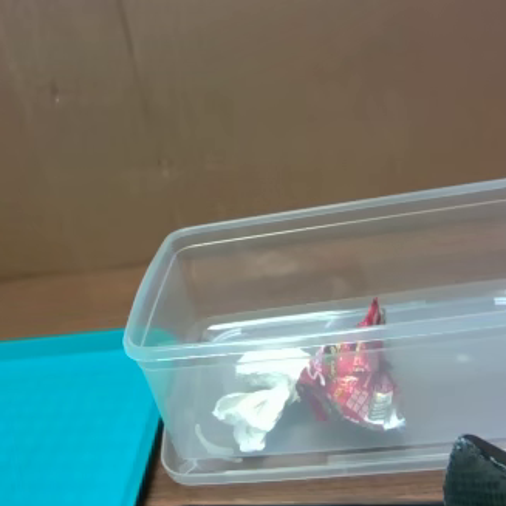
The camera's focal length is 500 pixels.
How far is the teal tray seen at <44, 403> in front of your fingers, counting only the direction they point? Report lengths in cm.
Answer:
27.3
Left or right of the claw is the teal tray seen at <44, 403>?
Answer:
left
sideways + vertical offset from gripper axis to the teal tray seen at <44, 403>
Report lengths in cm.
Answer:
left by 13.8 / down by 20.5
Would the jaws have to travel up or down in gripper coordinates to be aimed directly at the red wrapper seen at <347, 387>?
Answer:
down
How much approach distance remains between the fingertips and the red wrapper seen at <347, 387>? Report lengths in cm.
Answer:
15.9
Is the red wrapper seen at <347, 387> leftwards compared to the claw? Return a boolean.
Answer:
false
